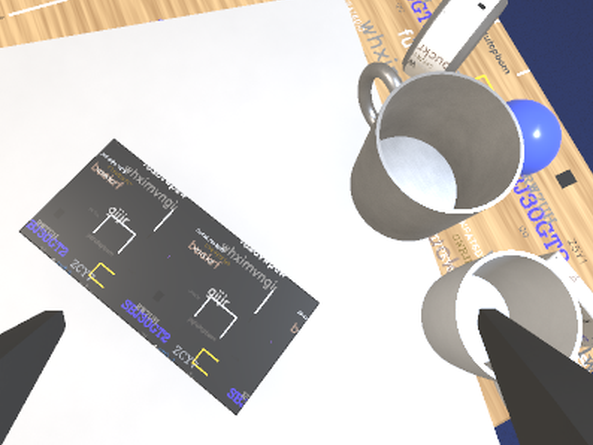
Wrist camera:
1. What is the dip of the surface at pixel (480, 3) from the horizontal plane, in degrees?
1
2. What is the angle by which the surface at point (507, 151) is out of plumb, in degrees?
0
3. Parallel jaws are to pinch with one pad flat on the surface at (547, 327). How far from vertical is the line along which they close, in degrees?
88
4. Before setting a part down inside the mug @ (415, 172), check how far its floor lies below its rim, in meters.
0.095
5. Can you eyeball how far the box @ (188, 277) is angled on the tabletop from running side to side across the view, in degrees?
38
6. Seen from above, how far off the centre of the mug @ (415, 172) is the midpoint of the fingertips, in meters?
0.141
